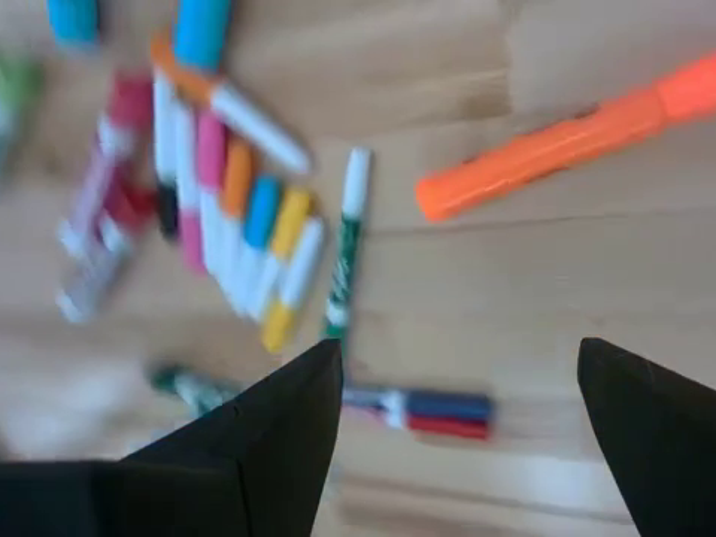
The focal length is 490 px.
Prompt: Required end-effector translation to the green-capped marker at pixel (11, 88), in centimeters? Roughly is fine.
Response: left 22 cm, up 6 cm and forward 16 cm

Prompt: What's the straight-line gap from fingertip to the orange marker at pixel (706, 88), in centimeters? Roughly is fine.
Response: 12 cm

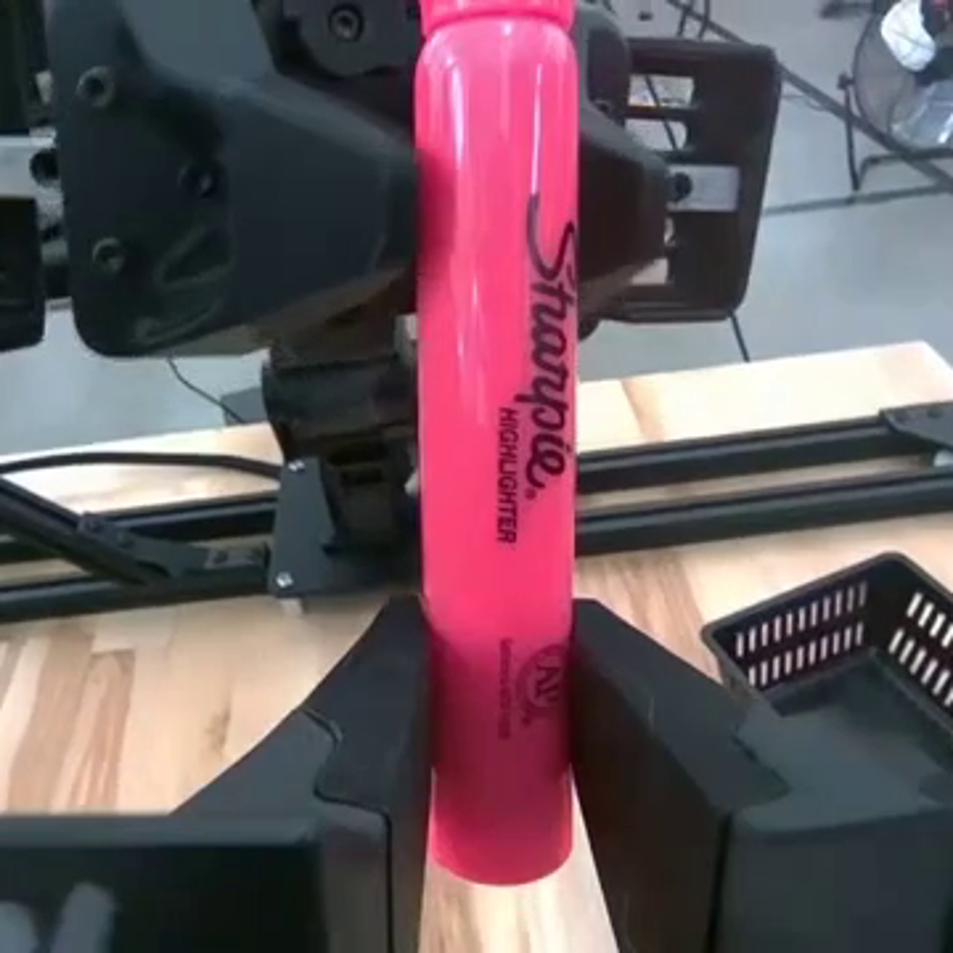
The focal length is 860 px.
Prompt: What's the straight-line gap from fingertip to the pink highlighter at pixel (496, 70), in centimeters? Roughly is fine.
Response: 6 cm

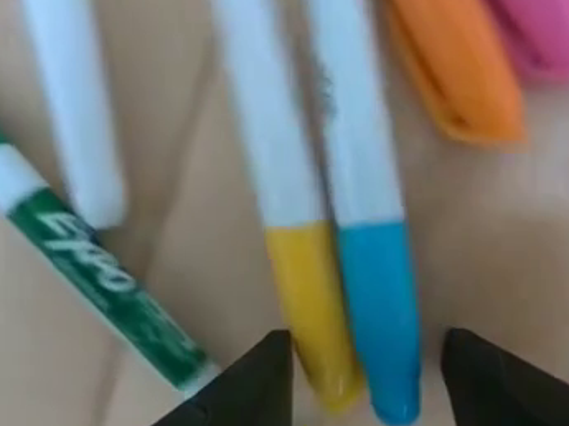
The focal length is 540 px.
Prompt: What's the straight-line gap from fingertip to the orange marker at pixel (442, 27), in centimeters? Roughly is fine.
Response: 6 cm

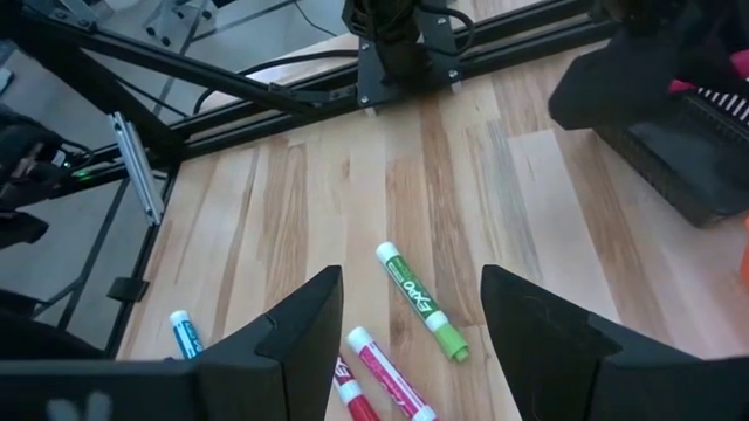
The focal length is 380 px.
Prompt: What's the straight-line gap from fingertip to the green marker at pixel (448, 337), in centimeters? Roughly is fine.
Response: 20 cm

